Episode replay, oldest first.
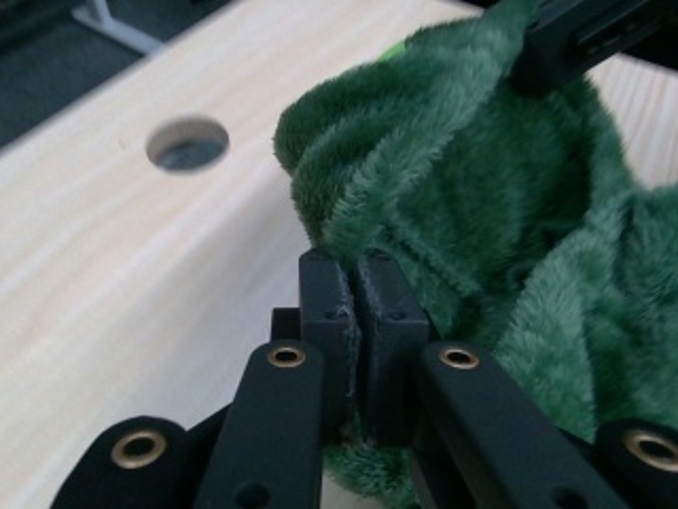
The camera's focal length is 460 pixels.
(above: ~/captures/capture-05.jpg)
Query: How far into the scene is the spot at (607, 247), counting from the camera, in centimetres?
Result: Approx. 13.7cm
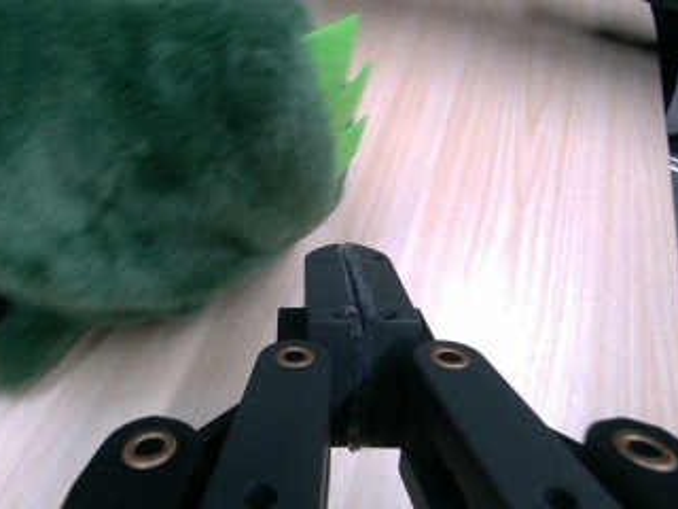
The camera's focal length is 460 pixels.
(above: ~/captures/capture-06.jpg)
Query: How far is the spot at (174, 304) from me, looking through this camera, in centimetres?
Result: Approx. 13.2cm
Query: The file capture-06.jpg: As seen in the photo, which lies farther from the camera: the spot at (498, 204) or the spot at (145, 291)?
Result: The spot at (498, 204)
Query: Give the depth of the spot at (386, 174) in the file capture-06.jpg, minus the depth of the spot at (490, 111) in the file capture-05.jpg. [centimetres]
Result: 4.4cm
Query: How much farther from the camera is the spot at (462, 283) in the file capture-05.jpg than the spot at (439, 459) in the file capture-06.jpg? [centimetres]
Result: 7.9cm
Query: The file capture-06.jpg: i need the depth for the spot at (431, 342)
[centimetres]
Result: Approx. 7.7cm
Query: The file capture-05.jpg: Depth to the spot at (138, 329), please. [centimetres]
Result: Approx. 20.1cm
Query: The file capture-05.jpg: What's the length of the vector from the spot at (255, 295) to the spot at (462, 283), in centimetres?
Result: Approx. 10.3cm
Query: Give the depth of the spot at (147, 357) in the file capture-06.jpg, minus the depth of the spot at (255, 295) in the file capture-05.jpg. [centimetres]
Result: -7.8cm
